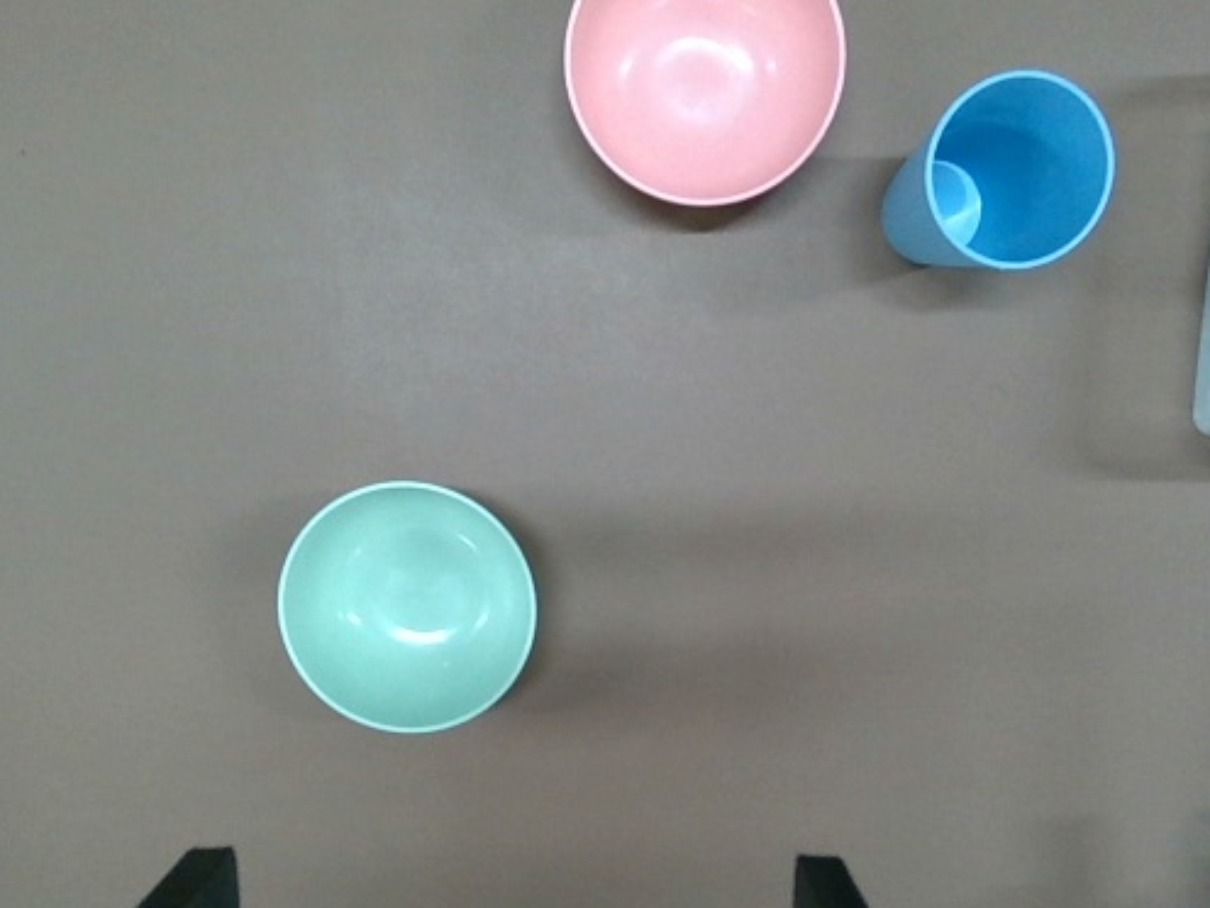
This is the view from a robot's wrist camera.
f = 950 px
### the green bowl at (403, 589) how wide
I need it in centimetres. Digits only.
13.6

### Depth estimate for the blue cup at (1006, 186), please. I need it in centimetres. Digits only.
48.1

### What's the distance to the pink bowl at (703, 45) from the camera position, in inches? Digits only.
19.1

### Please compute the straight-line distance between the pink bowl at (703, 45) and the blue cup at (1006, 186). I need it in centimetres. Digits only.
17.2

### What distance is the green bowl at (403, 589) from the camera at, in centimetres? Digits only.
53.9

